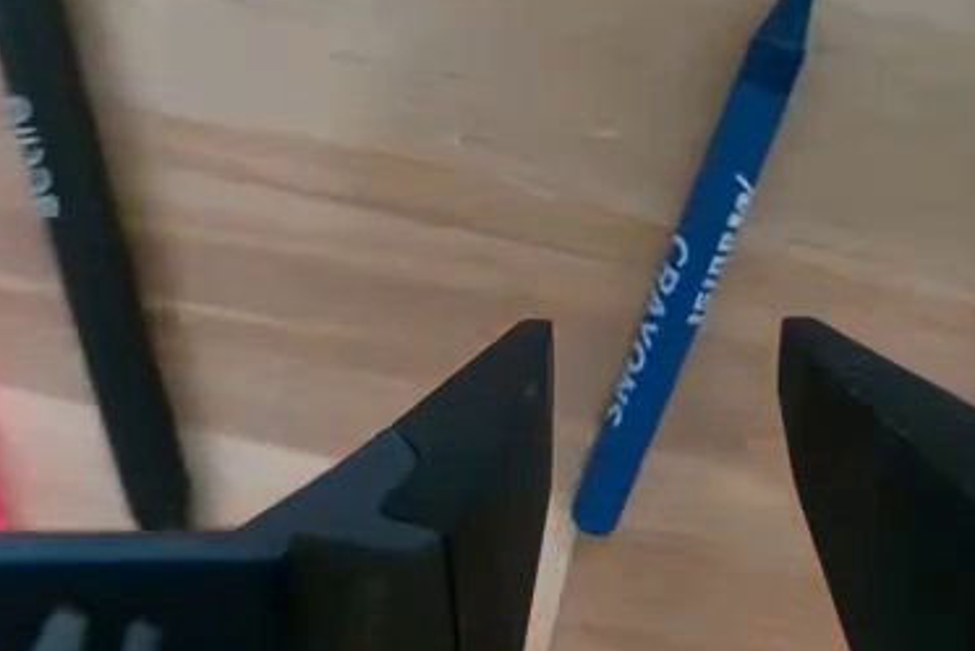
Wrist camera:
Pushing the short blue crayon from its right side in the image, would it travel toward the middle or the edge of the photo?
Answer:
the middle
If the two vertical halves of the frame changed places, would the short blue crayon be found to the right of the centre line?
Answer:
no
